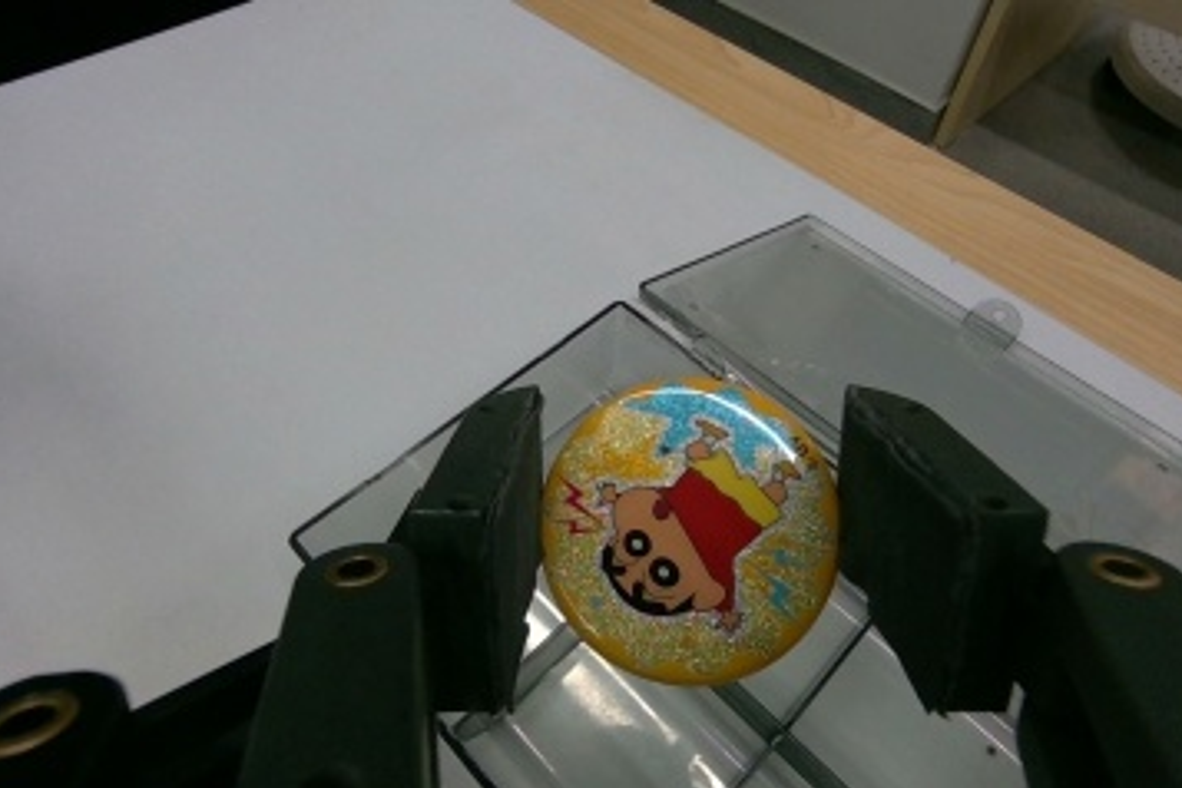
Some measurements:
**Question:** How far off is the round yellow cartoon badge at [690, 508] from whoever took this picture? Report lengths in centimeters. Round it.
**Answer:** 9 centimeters

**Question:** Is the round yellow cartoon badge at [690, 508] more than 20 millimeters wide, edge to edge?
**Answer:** Yes

